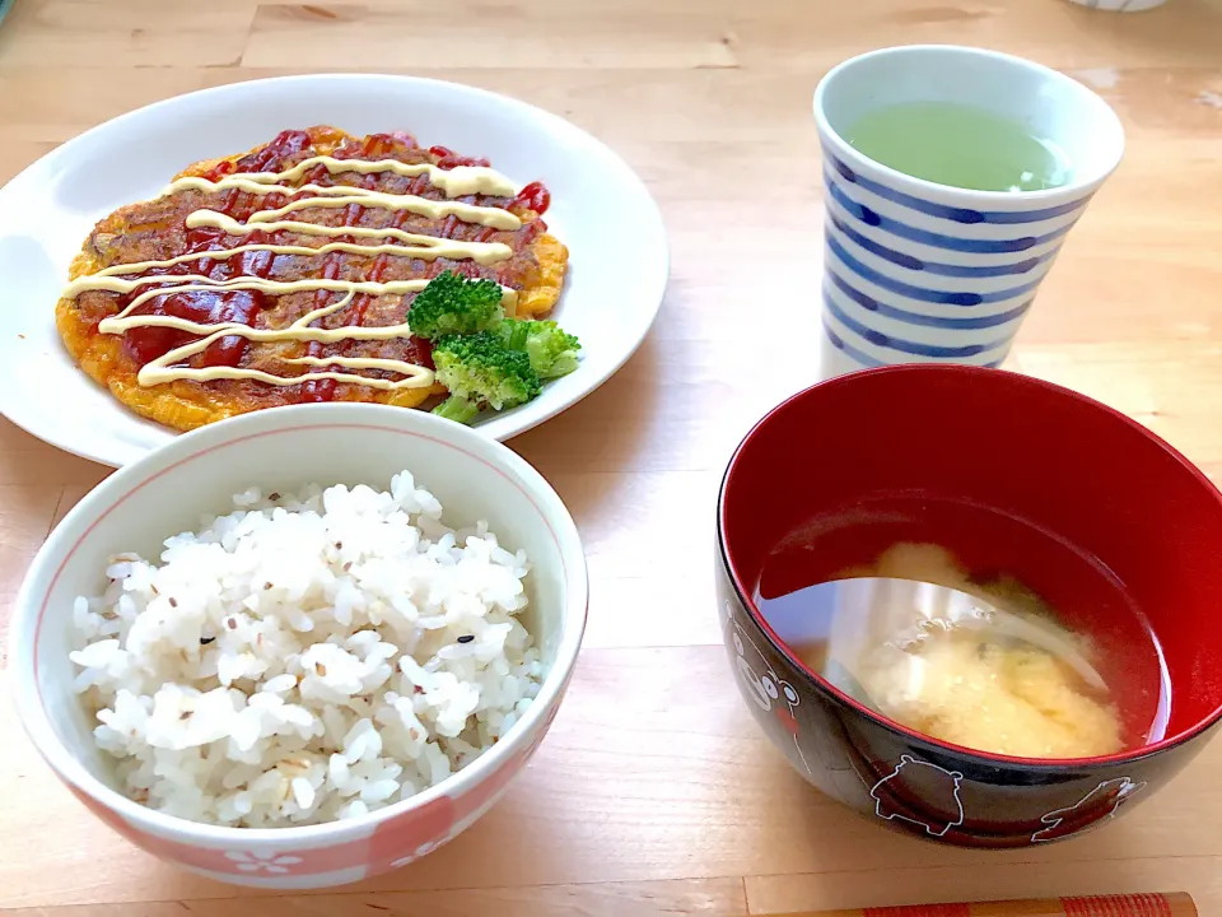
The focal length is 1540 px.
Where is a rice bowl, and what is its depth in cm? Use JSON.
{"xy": [448, 715], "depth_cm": 30.5}
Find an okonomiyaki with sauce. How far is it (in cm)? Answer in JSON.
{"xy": [323, 283], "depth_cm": 46.0}
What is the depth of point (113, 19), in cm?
58.3
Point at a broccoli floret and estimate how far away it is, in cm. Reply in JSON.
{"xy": [481, 375], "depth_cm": 40.2}
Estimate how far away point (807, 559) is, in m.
0.34
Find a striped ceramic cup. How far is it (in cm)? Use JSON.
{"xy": [945, 231], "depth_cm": 36.4}
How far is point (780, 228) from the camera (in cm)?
48.8
